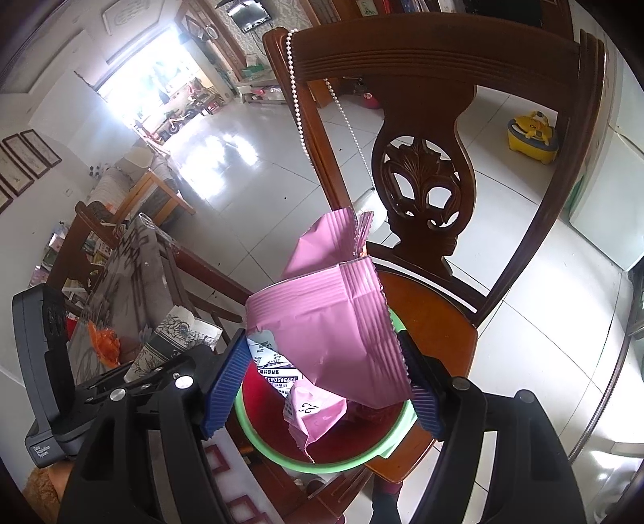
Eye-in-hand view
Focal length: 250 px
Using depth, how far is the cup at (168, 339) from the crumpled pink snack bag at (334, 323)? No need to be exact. 14 cm.
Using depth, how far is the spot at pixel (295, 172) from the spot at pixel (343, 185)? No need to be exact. 131 cm.
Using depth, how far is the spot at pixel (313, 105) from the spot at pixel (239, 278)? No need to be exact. 118 cm.
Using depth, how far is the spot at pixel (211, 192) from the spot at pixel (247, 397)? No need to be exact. 216 cm.
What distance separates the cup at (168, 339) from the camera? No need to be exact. 16 cm.
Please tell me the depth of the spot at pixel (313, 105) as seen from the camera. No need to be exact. 32 cm.
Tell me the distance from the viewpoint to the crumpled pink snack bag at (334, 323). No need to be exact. 9 cm.
